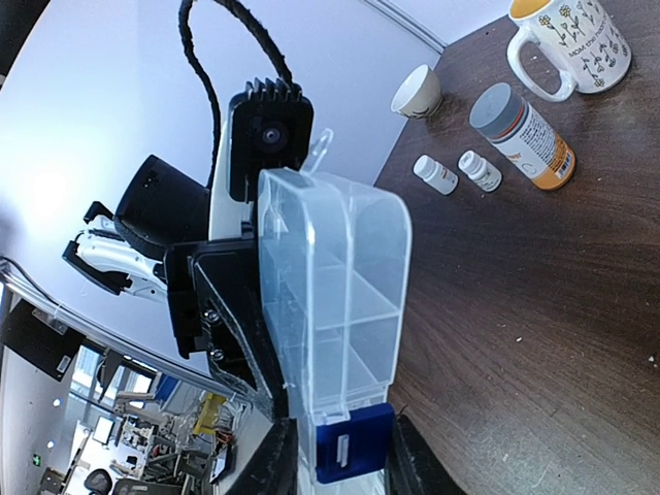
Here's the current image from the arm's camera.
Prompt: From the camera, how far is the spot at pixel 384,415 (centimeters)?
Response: I'd say 8 centimeters.

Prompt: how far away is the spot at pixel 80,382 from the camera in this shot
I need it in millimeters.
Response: 3265 millimeters, roughly.

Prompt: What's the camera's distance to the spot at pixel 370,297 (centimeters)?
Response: Estimated at 7 centimeters.

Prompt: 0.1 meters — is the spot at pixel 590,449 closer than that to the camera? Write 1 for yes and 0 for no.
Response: 0

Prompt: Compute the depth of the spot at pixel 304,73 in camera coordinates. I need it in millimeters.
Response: Roughly 725 millimeters.

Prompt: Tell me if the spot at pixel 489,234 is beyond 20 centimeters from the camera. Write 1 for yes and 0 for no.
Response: 1

